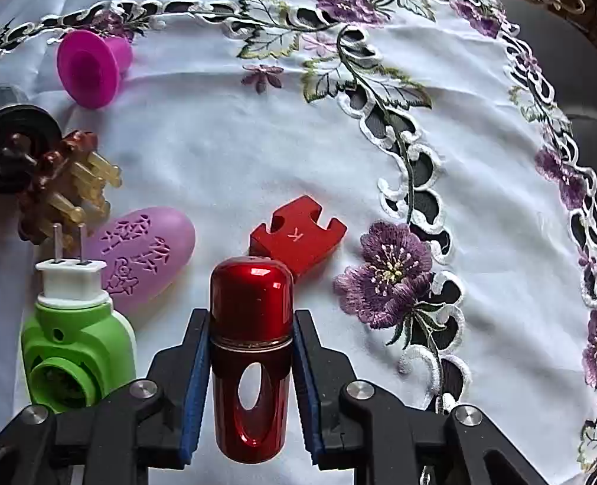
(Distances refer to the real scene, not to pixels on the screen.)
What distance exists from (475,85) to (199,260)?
24.8 cm

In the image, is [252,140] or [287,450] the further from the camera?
[252,140]

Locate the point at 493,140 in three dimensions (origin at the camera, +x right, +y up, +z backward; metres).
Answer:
(0.146, 0.071, -0.232)

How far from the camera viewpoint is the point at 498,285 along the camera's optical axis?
194 millimetres

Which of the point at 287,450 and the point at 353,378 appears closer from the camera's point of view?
the point at 353,378

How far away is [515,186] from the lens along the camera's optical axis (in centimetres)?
22.1

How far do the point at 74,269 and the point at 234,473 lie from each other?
11.6 cm

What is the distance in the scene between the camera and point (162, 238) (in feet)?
0.51

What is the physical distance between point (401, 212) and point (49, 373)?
19.1 cm

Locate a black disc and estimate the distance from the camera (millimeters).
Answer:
(13, 146), 135 millimeters

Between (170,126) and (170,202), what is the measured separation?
0.05 meters

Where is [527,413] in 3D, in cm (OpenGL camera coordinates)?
(14.1, -10.2, -16.8)

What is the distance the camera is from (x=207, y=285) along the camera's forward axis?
17.4 centimetres

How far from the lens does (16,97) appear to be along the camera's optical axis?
0.16 m

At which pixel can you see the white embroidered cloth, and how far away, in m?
(228, 143), 0.204 m

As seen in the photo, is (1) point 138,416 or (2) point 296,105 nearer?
(1) point 138,416

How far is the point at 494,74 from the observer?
261mm

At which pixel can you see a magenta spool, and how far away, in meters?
(93,66), 0.179 meters

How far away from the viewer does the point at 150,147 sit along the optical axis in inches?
7.74

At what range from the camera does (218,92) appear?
0.706 ft

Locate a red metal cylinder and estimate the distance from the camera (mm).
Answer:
[250,332], 102 mm
